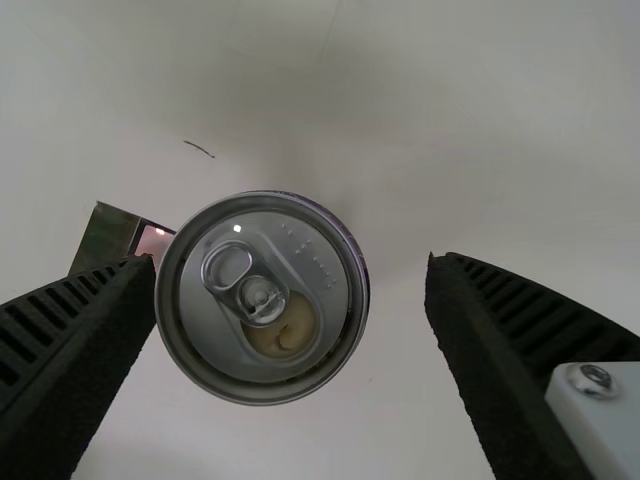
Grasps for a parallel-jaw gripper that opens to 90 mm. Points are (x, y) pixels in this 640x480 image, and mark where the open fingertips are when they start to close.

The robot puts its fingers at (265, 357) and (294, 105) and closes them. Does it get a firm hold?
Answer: No

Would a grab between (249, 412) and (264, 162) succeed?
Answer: Yes

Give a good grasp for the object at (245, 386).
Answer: [[209, 192], [349, 389]]

